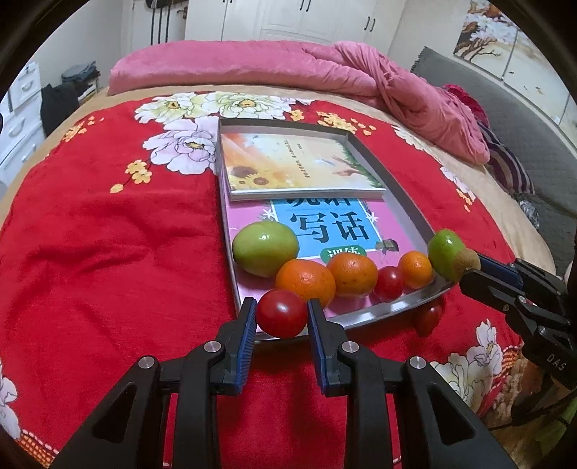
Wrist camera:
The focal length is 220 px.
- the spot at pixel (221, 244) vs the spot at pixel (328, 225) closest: The spot at pixel (221, 244)
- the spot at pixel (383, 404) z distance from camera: 1.9 inches
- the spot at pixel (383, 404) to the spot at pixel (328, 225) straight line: 7.5 inches
